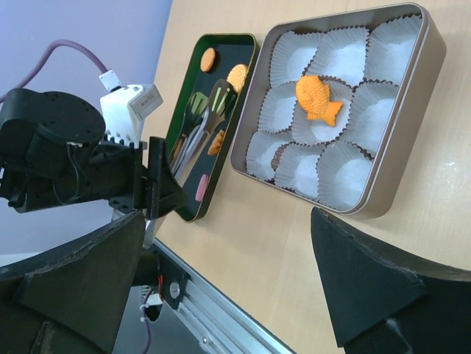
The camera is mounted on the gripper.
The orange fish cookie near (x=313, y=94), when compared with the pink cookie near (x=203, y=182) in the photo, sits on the right.
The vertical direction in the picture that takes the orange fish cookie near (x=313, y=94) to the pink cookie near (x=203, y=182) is down.
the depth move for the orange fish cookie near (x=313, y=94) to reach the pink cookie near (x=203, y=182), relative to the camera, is farther
